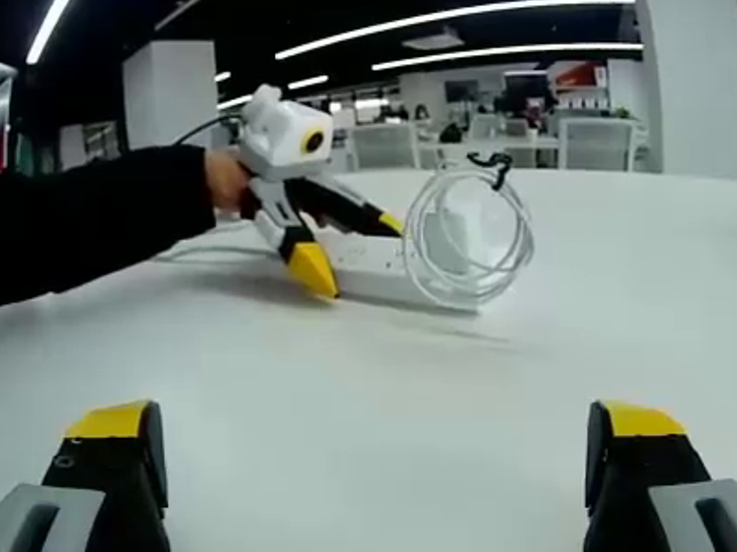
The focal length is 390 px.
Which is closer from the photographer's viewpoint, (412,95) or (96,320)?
(96,320)

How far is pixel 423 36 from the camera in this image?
15.075 ft

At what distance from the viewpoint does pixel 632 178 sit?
71.5 cm

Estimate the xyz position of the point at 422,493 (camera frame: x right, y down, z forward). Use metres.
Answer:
(0.020, 0.083, 0.131)

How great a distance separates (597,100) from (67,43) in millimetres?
7336

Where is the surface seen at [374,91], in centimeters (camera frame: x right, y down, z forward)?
(7.1, -255.8, 499.9)

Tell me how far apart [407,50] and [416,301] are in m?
5.499

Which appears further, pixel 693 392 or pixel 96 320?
pixel 96 320

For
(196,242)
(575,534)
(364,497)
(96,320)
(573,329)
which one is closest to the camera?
(575,534)

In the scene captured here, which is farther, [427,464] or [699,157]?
[699,157]

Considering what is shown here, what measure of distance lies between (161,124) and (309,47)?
7.465 ft

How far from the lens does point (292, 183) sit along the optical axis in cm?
37.4

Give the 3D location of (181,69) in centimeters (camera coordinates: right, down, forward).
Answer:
(-246.7, -264.0, 415.5)

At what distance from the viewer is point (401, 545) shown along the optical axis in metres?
0.107

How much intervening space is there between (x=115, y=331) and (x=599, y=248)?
49.7cm

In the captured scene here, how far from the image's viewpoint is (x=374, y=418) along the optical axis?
180 mm

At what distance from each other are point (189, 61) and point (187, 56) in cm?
8.7

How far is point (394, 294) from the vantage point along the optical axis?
0.314 meters

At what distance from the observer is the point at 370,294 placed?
0.323m

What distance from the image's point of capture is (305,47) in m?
4.704

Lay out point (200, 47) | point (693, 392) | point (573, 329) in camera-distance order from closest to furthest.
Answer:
point (693, 392)
point (573, 329)
point (200, 47)

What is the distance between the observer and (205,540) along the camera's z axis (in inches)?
4.17

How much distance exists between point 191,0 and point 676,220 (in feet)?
15.196
